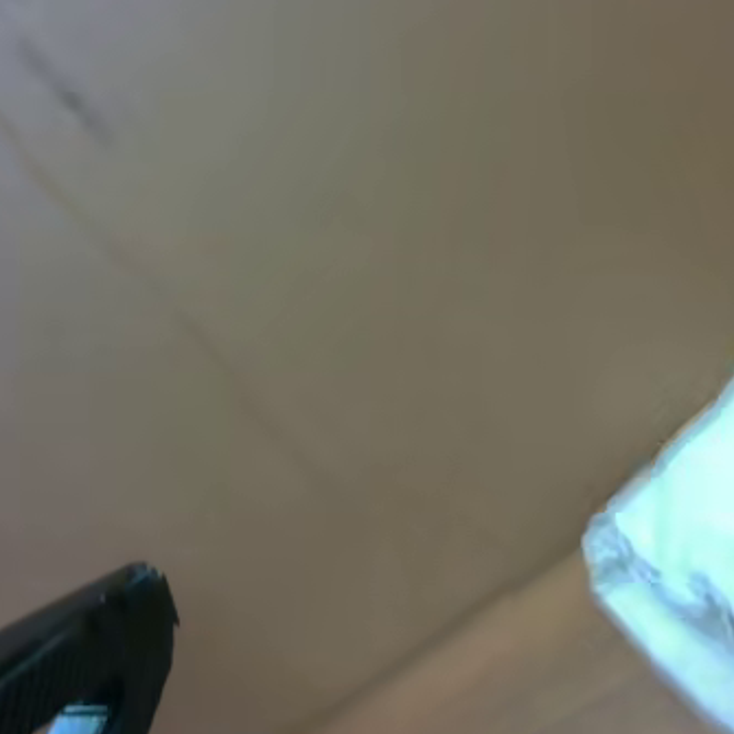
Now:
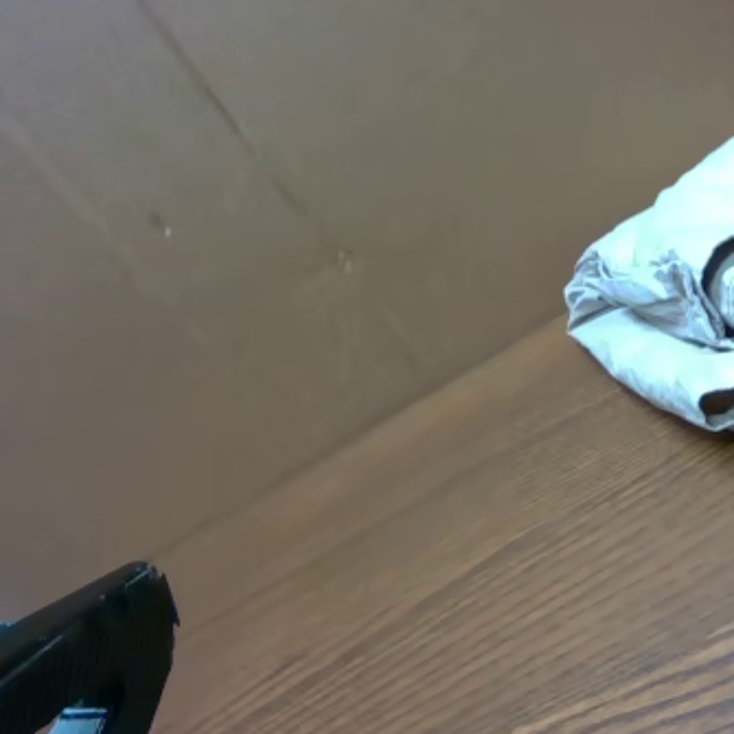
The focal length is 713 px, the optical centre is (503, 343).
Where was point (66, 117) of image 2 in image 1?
[120, 437]
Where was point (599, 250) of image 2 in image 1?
[619, 524]
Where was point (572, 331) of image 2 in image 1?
[597, 588]
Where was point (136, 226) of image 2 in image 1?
[184, 522]
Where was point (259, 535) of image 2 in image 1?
out of view
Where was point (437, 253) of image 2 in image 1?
[462, 511]
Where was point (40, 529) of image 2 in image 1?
out of view
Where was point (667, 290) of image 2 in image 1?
[701, 604]
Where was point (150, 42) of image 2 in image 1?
[203, 368]
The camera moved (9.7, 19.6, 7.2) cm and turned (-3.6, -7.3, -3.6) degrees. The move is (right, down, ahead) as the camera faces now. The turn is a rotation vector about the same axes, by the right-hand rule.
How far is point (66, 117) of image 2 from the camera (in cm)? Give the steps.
Match in image 1: (120, 437)
Lens distortion: small
Corrected for the turn = (120, 437) rotated by (3.6, 7.3, 3.6) degrees = (228, 368)
Shift in y = 368 − 117 = 251 px
Pixels from centre = 368 − 343 = 25 px
Depth = (focal length × move down − pixels from centre × move ahead) / shift = (713 × 19.6 − 25 × 7.2) / 251 = (13974.8 − 180) / 251 = 13794.8 / 251 = 55.0 cm
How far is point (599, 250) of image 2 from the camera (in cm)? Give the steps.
Match in image 1: (619, 524)
Lens distortion: small
Corrected for the turn = (619, 524) rotated by (3.6, 7.3, 3.6) degrees = (702, 491)
Shift in y = 491 − 250 = 241 px
Pixels from centre = 491 − 343 = 148 px
Depth = (focal length × move down − pixels from centre × move ahead) / shift = (713 × 19.6 − 148 × 7.2) / 241 = (13974.8 − 1065.6) / 241 = 12909.2 / 241 = 53.6 cm
